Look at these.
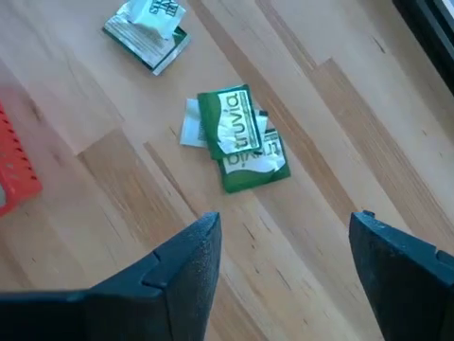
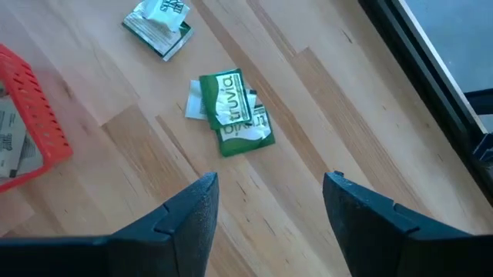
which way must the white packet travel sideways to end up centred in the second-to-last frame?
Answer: right
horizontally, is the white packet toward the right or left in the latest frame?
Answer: left
